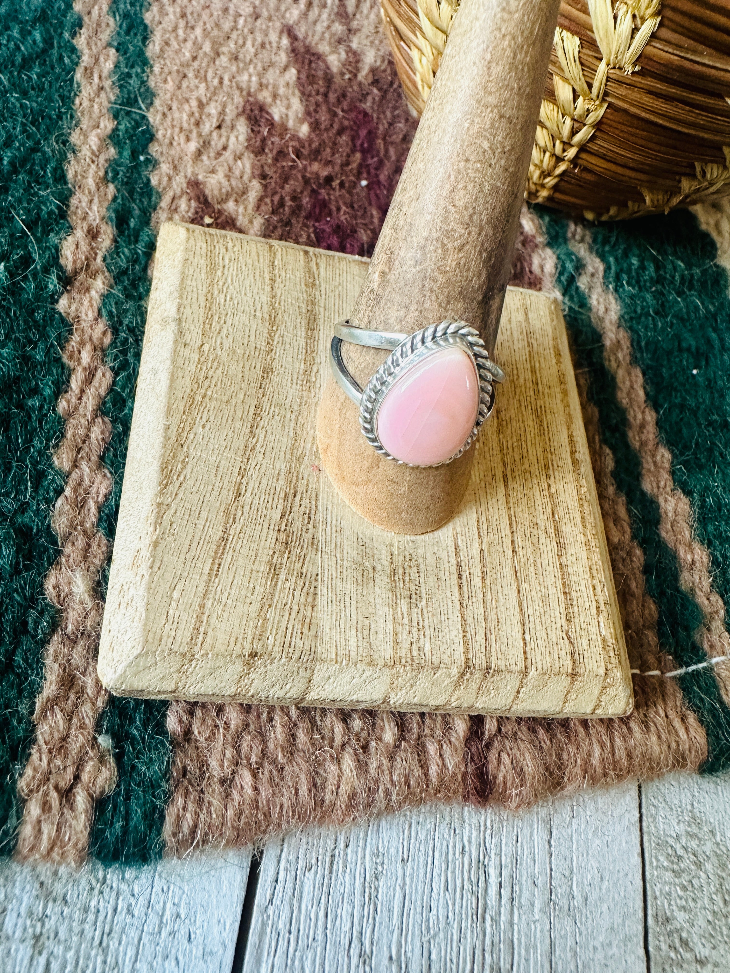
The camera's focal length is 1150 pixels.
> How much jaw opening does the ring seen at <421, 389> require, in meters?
0.021 m
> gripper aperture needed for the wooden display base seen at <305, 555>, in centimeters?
Close to 7.7 cm.
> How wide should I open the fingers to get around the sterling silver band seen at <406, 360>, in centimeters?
Maybe 2.1 cm.
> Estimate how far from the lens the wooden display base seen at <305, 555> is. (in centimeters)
It's about 15.2 cm away.
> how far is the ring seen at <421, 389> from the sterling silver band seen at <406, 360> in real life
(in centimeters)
About 0.4 cm, straight-line.
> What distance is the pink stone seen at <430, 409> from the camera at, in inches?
That's 5.6 in.
